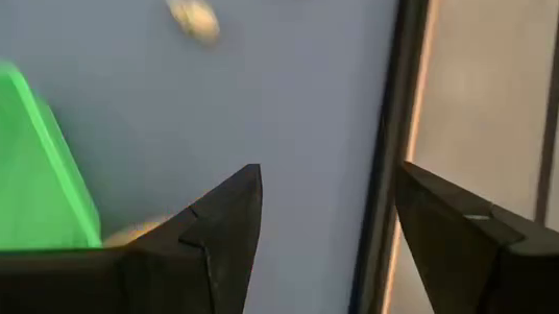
- Compared with the jaws, is the green tray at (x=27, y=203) on the left or the right?
- left
- Which direction, up or down in its own view, must the hand go to point right at the green tray?
- down
- How far should the end effector advance along its axis to be level with the green tray? In mm, please.
- 85mm
